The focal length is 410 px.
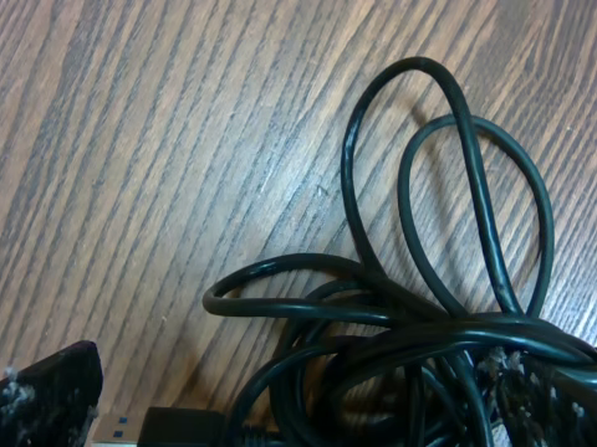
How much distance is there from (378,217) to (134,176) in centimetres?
9.7

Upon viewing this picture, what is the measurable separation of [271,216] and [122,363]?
8.1 cm

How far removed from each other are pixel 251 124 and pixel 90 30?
0.080 meters

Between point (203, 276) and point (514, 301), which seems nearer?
point (514, 301)

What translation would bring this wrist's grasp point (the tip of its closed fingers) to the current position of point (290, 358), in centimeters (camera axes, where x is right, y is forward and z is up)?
(-0.4, 3.8, -1.1)

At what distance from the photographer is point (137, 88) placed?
0.540 ft

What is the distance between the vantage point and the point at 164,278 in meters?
0.158

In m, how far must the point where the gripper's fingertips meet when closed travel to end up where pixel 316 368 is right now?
0.057

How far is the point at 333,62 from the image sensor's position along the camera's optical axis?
0.160 m

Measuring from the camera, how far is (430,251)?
15.2 cm

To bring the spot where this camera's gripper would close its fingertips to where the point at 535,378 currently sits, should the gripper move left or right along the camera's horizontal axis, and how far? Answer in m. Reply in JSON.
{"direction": "right", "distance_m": 0.047}

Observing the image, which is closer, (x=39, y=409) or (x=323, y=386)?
(x=39, y=409)

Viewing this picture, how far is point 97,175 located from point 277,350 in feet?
0.326

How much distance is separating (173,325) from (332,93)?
110 mm

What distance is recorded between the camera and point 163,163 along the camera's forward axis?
0.161 m

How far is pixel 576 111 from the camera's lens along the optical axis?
6.02 inches

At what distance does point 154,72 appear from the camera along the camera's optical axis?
0.165 m

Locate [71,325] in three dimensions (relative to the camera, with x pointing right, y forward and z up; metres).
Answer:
(-0.089, 0.159, -0.040)

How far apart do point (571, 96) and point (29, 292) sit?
0.226 m

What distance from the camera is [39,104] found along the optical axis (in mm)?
167

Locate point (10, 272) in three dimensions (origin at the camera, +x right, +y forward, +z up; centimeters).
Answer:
(-11.5, 16.2, -2.0)

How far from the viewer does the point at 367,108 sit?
157mm

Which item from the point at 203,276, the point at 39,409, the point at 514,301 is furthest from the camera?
the point at 203,276

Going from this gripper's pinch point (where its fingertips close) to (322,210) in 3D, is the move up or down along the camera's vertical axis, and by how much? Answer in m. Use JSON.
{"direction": "up", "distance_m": 0.039}

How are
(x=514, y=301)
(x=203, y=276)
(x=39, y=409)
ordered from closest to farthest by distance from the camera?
1. (x=39, y=409)
2. (x=514, y=301)
3. (x=203, y=276)

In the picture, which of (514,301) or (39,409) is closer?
(39,409)

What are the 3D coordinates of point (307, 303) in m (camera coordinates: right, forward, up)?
(0.003, 0.127, -0.025)
